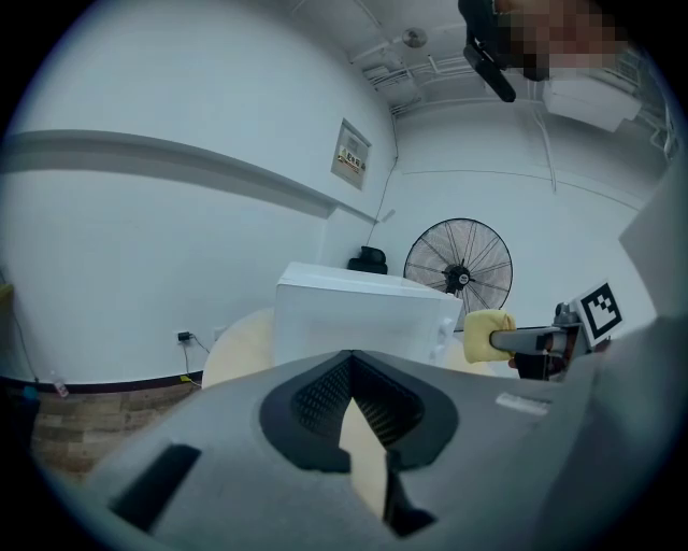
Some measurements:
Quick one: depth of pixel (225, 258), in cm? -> 89.7 centimetres
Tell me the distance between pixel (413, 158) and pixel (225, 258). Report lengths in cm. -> 214.0 centimetres
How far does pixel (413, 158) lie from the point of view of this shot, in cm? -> 162.7 centimetres
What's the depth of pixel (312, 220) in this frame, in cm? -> 133.1 centimetres
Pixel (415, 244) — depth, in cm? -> 101.4 centimetres
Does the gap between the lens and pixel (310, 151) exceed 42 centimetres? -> Yep
